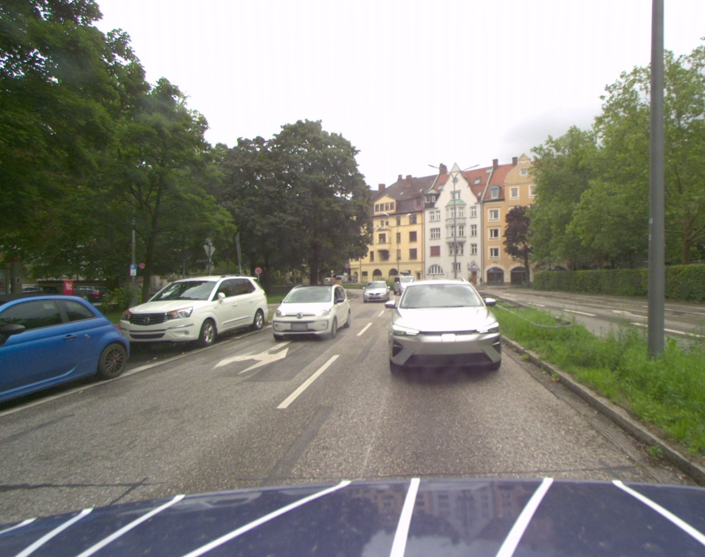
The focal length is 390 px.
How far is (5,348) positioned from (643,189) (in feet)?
96.3

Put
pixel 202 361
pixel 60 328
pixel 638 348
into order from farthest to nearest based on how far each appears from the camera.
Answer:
1. pixel 202 361
2. pixel 60 328
3. pixel 638 348

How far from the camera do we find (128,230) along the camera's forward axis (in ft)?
54.3

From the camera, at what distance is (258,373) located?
772 centimetres

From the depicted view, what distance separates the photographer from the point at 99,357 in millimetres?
7141

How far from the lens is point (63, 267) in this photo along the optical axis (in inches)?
1560

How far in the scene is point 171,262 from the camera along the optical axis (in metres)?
44.4

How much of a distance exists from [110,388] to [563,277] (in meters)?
33.9

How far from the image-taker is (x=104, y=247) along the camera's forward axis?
42.1m

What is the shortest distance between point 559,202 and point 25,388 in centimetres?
3366

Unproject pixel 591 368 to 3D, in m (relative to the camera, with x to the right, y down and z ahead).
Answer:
(3.41, 1.28, 5.07)

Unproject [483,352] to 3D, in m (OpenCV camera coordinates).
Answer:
(1.92, 1.06, 5.41)

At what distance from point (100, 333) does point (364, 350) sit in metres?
4.98

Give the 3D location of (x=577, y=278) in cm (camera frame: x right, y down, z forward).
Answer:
(1872, -1, 2973)

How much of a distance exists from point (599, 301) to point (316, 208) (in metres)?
24.5

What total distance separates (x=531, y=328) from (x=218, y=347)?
8067 millimetres

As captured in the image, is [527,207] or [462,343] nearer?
[462,343]

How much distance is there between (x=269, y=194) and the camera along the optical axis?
1250 inches

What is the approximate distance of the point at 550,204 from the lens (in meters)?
34.0

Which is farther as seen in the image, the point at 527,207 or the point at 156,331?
the point at 527,207

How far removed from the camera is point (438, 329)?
18.7 ft

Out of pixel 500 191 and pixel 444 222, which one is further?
pixel 444 222

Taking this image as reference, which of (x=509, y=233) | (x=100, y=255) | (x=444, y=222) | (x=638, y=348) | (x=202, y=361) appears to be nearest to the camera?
(x=638, y=348)
